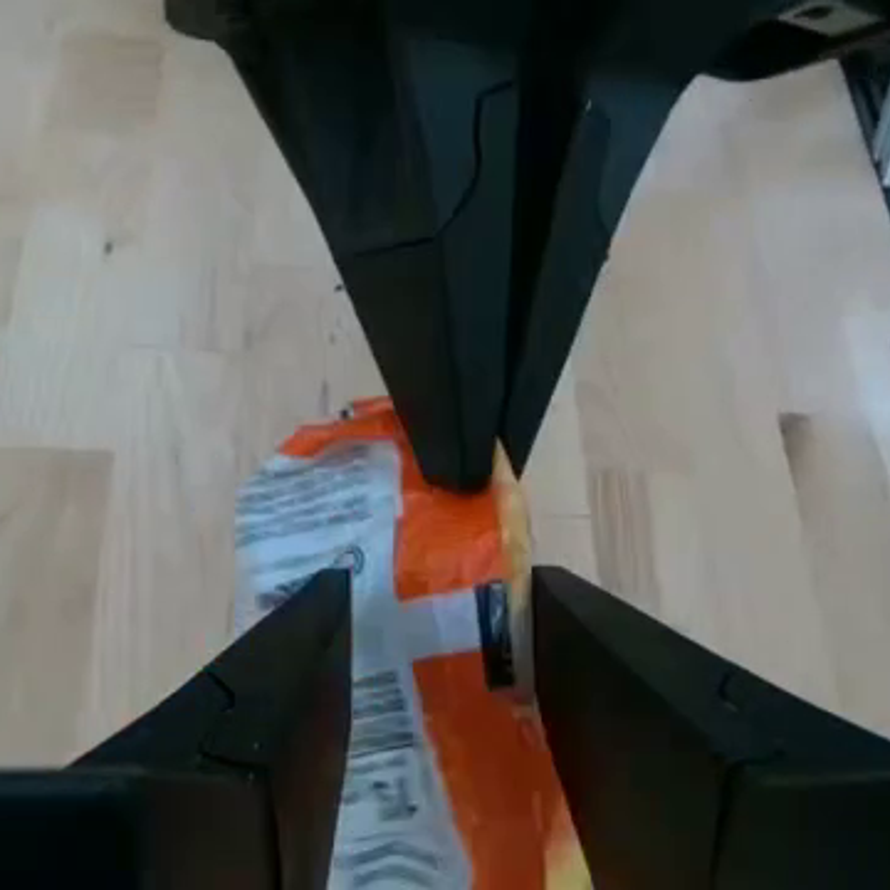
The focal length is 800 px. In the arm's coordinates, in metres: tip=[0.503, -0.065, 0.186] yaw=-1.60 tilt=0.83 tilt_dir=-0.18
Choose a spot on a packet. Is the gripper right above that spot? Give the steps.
Packet: at (379, 646)
Spot straight below the gripper: (434, 593)
Offset right in the picture ≈ -0.008 m
Offset up in the picture ≈ -0.007 m
Picture right, in the arm's axes = (cos(yaw), sin(yaw)) = (cos(-1.60), sin(-1.60)) = (-0.029, -1.000)
Picture up, in the arm's axes = (-sin(yaw), cos(yaw)) = (1.000, -0.029)
Move = offset right · picture right + offset up · picture up = -0.008 · (-0.029, -1.000) + (-0.007) · (1.000, -0.029) = (-0.007, 0.008) m
Target = tip + move = (0.503, -0.065) + (-0.007, 0.008) = (0.496, -0.057) m
Length of the move = √((-0.007)² + 0.008²) = 0.011 m
Lined up (within 0.02 m)? 0.011 < 0.02, so yes
